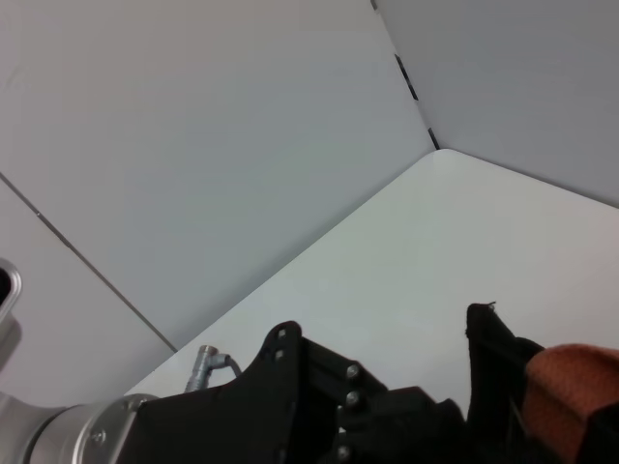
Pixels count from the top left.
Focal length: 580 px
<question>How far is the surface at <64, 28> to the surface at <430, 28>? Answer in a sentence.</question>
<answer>The real-world distance between the surface at <64, 28> and the surface at <430, 28> is approximately 350 mm.</answer>
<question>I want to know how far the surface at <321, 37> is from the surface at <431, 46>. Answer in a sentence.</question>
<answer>The estimated distance from the surface at <431, 46> to the surface at <321, 37> is 117 mm.</answer>
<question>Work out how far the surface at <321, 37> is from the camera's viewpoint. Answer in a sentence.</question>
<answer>From where the picture was taken, the surface at <321, 37> is about 632 mm away.</answer>
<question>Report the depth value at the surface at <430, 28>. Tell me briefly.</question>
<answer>The surface at <430, 28> sits 599 mm from the camera.</answer>
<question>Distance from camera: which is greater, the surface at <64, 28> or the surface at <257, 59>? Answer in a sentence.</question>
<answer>Of the two, the surface at <64, 28> and the surface at <257, 59>, the farther is the surface at <257, 59>.</answer>
